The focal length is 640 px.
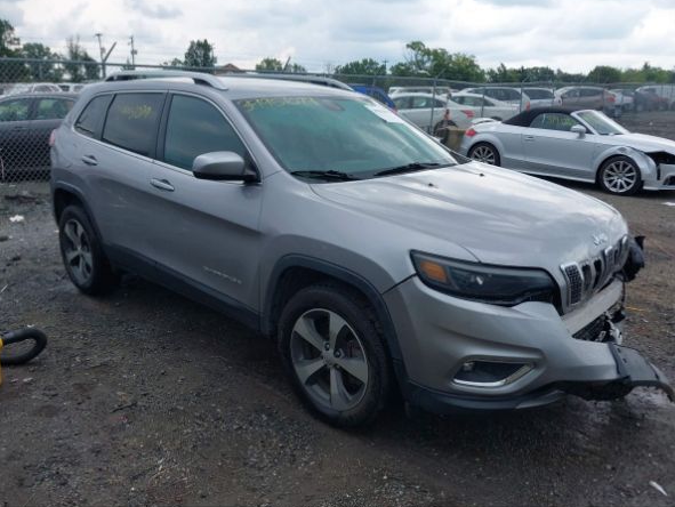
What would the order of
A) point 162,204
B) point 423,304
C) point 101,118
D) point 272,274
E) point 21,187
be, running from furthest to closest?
point 21,187
point 101,118
point 162,204
point 272,274
point 423,304

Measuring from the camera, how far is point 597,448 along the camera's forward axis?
129 inches

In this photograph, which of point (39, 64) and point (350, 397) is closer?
point (350, 397)

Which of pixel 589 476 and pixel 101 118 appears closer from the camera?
pixel 589 476

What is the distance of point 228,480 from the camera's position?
3.04m

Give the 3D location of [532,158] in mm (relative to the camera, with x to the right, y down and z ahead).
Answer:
(3575, -1745, 11619)

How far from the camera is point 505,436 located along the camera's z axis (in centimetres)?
338

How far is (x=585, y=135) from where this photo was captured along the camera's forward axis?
10996 mm

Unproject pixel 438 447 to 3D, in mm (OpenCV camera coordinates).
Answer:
(519, 998, 3295)

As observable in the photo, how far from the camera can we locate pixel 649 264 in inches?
255

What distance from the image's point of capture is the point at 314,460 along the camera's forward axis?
3.17 m

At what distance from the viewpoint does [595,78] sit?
47.0 m

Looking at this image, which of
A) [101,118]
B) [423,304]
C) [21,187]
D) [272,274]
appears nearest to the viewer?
[423,304]

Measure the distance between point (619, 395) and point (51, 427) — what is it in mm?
2917

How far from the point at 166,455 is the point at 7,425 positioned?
974 mm

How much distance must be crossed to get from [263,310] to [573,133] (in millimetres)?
9104

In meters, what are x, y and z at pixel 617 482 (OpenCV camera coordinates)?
(1.32, 1.08, 3.01)

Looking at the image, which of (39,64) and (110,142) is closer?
(110,142)

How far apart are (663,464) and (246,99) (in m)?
3.07

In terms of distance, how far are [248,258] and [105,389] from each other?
123 centimetres

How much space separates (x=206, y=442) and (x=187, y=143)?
6.24 feet

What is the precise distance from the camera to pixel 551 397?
2859 mm

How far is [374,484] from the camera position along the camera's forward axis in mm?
2990
